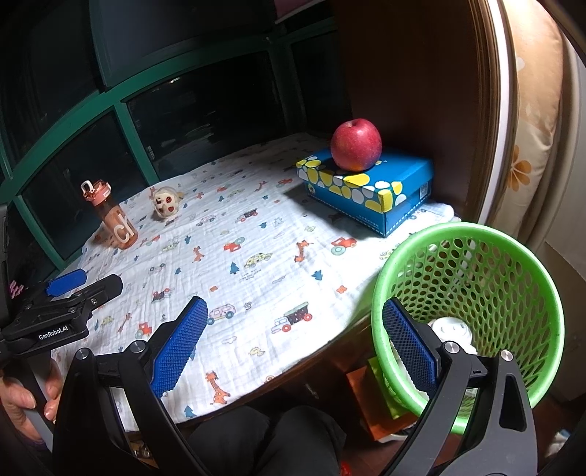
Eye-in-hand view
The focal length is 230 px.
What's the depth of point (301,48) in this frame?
approximately 0.625 m
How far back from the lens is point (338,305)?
approximately 0.277 m
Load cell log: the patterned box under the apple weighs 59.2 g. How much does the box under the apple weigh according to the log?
59.2 g
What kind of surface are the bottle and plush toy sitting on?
They're on a white cloth printed with colorful vehicles and animals, by a dark window with a green frame.
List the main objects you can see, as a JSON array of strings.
["brown bottle", "small plush toy", "apple", "blue and yellow patterned box", "green perforated basket", "printed cloth", "curtain", "gripper"]
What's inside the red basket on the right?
The basket is green, not red, and it has a round white item in it.
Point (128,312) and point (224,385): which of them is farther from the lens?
point (128,312)
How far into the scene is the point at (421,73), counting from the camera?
approximately 0.257 m
